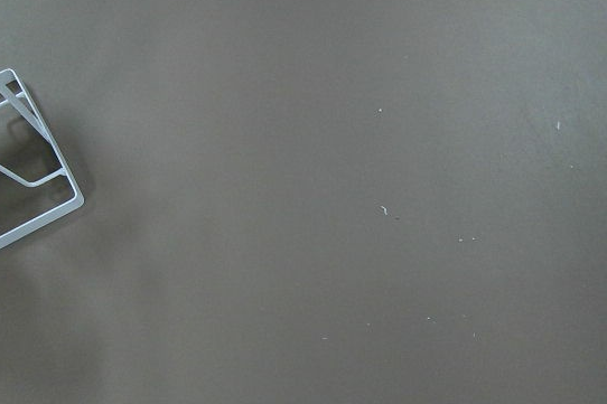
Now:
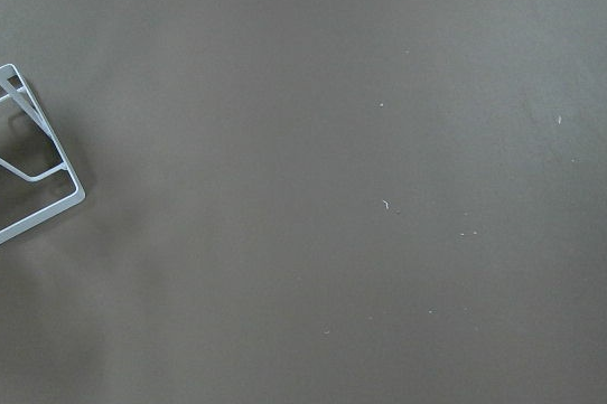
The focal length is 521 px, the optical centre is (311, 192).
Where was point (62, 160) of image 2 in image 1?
[61, 165]
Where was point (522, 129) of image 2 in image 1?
[521, 134]
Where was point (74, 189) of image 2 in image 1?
[73, 195]
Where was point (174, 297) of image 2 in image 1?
[172, 302]
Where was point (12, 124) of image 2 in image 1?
[12, 130]
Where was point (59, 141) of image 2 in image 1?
[59, 146]
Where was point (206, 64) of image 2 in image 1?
[205, 69]
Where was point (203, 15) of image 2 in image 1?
[202, 19]
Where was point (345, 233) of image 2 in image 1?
[343, 239]
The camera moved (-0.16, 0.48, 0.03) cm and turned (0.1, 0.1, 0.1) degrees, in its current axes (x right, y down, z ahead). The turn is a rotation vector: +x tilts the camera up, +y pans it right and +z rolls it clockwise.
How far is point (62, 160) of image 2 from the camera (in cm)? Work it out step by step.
Same point in image 1: (61, 165)
Lens distortion: small
With the camera's turn undone = (61, 165) rotated by (-0.1, -0.1, -0.1) degrees = (60, 166)
Disparity in y = 166 - 160 = 6 px, too small to triangulate
Depth by eye ~ 39.5 cm
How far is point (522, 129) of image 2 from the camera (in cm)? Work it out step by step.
Same point in image 1: (521, 134)
Lens distortion: small
With the camera's turn undone = (521, 134) rotated by (-0.1, -0.1, -0.1) degrees = (520, 135)
Disparity in y = 135 - 129 = 6 px, too small to triangulate
Depth by eye ~ 42.4 cm
